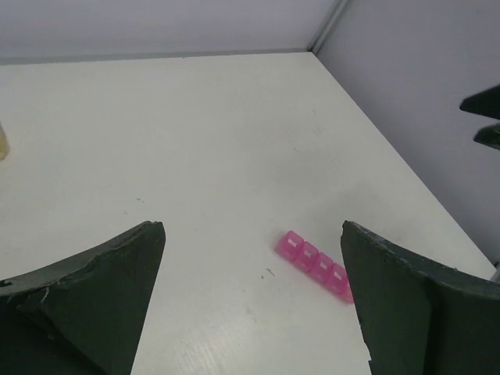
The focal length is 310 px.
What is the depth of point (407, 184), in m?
0.687
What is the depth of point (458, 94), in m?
0.649
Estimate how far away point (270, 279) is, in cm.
44.3
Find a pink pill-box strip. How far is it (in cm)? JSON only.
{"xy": [313, 262], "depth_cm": 45.8}
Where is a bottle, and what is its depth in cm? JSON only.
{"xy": [4, 146], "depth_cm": 39.1}
